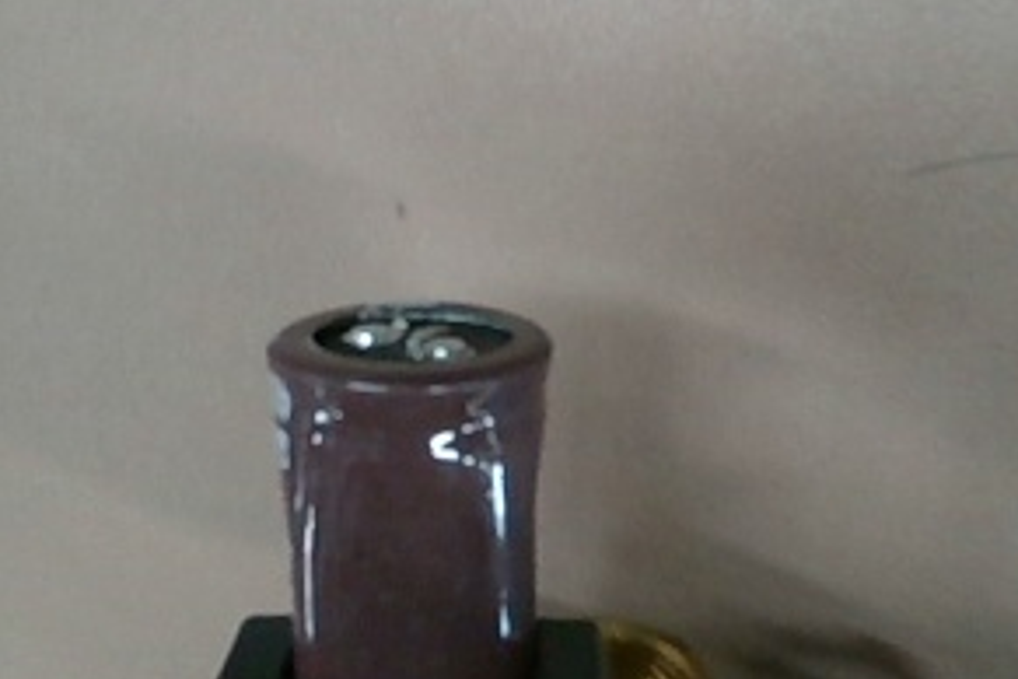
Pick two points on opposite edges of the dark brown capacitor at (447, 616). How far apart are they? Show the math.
Real size ≈ 2.5 cm
Endpoints: (292, 616), (533, 616)
Apparent size = 533 − 292 = 241 px
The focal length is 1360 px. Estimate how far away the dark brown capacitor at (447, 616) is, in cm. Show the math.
Distance = focal length × real size / apparent size = 1360 × 2.5 / 241 = 14.1 cm
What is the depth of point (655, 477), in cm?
20.3
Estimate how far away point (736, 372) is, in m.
0.198
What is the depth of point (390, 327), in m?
0.149
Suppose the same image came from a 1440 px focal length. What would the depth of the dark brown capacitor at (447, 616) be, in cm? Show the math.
Distance = focal length × real size / apparent size = 1440 × 2.5 / 241 = 14.9 cm
